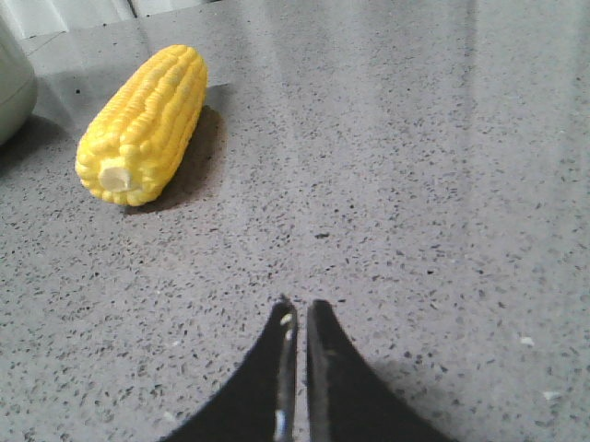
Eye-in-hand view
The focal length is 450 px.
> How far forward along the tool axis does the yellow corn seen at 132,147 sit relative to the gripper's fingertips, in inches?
4.6 in
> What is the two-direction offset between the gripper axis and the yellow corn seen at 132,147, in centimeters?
7.9 cm left, 2.3 cm up
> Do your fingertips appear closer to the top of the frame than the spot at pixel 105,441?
yes
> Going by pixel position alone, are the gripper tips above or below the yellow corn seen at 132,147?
below
